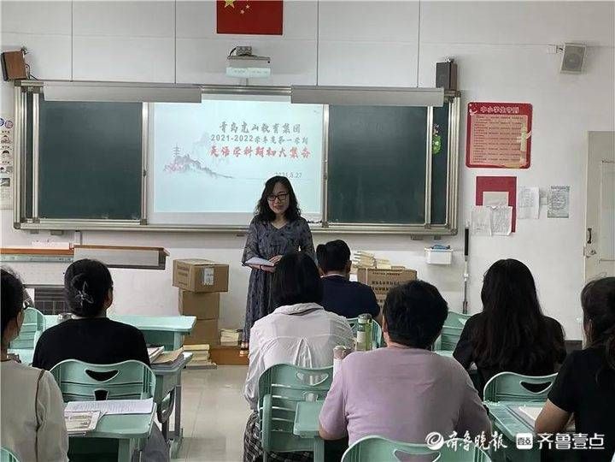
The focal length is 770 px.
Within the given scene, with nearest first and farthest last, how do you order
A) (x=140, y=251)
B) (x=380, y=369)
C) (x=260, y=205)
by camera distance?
(x=380, y=369), (x=260, y=205), (x=140, y=251)

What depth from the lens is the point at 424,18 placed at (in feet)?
21.6

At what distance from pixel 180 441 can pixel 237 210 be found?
8.64ft

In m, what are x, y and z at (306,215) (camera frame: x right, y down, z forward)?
(-0.01, -0.13, 6.55)

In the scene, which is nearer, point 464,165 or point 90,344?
point 90,344

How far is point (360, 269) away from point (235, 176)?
1304mm

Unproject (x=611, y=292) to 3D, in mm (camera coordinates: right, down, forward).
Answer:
(873, 175, 2225)

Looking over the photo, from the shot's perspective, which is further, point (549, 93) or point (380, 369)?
point (549, 93)

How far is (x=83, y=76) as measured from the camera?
645cm

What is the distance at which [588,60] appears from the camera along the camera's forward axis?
669 centimetres

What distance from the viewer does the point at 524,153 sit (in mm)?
6656

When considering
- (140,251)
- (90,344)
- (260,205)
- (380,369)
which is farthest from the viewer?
(140,251)

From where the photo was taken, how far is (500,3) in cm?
664

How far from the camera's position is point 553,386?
2.19 meters

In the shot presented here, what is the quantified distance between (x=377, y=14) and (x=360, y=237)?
1.89 m

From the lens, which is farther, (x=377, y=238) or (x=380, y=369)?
(x=377, y=238)

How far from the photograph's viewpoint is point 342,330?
3.02 m

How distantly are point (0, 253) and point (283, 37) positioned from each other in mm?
2922

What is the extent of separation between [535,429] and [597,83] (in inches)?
203

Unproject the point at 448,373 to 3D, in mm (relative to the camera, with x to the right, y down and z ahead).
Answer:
(380, 382, 2080)

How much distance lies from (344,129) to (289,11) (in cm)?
109

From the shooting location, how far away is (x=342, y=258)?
4.02 meters

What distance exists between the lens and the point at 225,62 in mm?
6512
